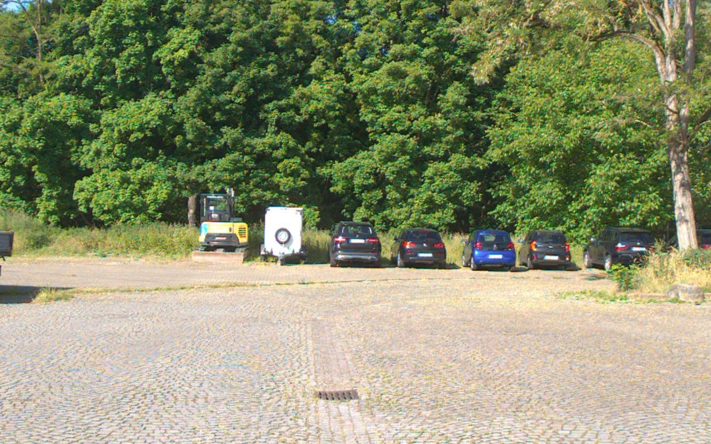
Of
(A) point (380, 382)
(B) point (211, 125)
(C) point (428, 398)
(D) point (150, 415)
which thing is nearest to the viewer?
(D) point (150, 415)

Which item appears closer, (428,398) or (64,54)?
(428,398)

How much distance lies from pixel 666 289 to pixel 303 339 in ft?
37.0

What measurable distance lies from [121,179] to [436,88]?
18.5 meters

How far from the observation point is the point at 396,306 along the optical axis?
20321mm

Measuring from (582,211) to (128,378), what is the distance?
39.4 meters

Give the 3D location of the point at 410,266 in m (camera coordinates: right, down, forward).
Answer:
(2.11, 1.63, 38.33)

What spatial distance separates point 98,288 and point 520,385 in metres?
17.0

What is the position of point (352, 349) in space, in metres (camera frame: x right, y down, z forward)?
(-0.04, 1.67, 13.64)

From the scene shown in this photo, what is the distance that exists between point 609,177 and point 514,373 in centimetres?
3493

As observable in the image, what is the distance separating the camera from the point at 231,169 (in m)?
47.2

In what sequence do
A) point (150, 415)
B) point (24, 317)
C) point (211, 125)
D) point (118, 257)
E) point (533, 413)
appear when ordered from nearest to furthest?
point (150, 415) → point (533, 413) → point (24, 317) → point (118, 257) → point (211, 125)

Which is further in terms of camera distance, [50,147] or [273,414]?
[50,147]

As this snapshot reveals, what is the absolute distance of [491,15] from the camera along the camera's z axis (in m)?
25.7

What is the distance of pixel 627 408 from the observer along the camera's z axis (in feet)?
28.7

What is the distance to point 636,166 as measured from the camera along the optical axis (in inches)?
1758

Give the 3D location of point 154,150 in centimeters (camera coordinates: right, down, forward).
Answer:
(-1095, -370, 5362)

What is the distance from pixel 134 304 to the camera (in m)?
19.6

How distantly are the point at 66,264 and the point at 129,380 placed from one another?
86.3ft

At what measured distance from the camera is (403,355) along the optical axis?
12.7 metres

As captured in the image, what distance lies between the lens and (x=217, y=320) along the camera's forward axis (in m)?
17.0

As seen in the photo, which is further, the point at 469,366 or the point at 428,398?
the point at 469,366

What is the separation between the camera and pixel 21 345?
13.0 m
